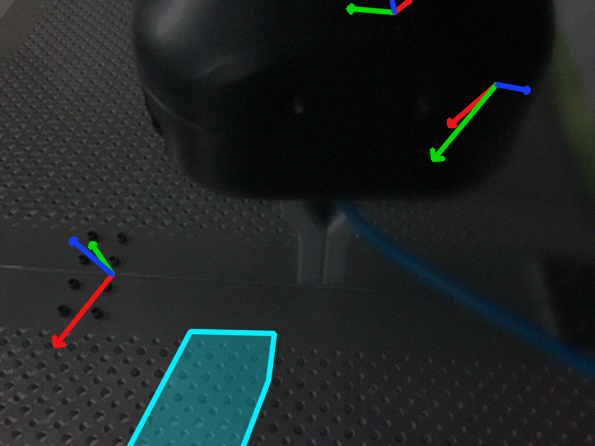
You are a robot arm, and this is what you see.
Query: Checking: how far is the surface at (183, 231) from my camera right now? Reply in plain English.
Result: Somewhere near 58.1 cm.
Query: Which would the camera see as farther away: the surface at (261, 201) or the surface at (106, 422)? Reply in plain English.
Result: That would be the surface at (261, 201).
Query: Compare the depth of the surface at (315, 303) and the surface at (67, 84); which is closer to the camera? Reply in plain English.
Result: That's the surface at (315, 303).
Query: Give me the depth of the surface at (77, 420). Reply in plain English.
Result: That's 44.0 cm.
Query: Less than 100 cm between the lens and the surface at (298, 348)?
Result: yes
